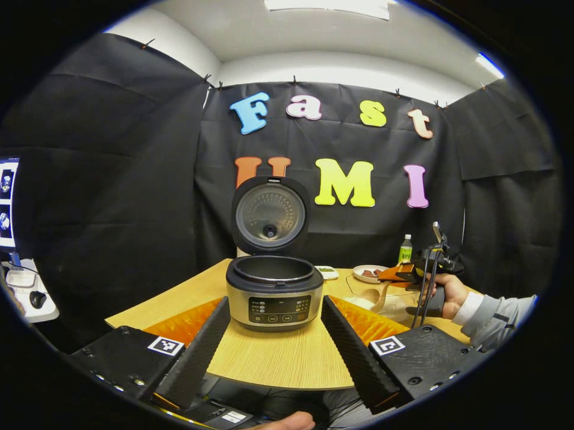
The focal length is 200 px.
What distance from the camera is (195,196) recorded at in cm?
100.8

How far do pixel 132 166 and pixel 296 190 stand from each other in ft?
2.436

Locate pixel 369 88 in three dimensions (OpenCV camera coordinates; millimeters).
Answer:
(599, -1028, 992)

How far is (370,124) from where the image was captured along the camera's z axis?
3.284 ft

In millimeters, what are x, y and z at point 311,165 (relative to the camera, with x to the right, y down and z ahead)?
(135, -315, 1027)

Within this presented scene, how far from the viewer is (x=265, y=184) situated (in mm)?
478

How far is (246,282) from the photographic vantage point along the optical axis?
0.343 m

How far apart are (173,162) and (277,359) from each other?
1.034 meters

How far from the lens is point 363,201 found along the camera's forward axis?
0.993 metres

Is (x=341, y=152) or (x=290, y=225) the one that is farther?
(x=341, y=152)

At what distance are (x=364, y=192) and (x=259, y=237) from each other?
726 mm

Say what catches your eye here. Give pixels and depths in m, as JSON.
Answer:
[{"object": "table", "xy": [283, 359], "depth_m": 0.252}, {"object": "open rice cooker", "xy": [274, 292], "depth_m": 0.322}]

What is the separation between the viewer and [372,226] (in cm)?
97.6

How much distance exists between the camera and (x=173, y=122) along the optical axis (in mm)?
798

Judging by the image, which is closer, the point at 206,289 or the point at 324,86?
the point at 206,289

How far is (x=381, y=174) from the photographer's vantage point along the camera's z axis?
3.259ft

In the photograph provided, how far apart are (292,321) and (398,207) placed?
0.932 meters

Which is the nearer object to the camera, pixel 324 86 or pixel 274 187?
pixel 274 187
